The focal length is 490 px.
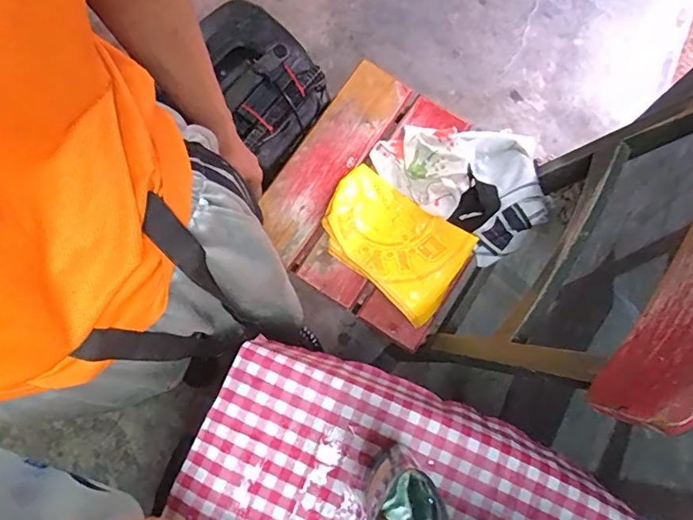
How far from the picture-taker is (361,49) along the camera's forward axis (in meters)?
1.39

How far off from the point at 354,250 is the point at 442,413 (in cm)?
32.9

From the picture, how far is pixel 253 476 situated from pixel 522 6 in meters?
1.41

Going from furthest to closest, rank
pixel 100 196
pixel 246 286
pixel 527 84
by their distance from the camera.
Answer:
pixel 527 84
pixel 246 286
pixel 100 196

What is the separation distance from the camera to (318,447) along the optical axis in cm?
52.4

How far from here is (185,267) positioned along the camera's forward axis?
39.8cm

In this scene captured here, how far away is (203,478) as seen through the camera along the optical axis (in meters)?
0.52

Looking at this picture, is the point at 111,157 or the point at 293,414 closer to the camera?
the point at 111,157

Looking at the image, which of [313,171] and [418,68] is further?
[418,68]

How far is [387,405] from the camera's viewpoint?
0.53 metres

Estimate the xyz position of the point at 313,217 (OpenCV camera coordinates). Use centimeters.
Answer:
(-5.6, -7.3, 84.4)

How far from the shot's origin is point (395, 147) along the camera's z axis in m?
0.87

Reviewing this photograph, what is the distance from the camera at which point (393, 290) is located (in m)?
0.76

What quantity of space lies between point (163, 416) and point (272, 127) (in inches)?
29.19

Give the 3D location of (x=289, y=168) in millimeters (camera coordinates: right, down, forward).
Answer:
(-102, -163, 881)

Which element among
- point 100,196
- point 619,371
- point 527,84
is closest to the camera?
point 100,196

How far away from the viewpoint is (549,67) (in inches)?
52.50

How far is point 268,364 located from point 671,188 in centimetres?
73.2

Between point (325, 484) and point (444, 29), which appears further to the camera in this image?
point (444, 29)

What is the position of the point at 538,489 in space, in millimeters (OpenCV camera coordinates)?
(200, 238, 505)

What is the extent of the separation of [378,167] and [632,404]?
583 millimetres

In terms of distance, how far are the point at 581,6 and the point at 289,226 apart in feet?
3.60

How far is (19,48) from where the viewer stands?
0.812 feet
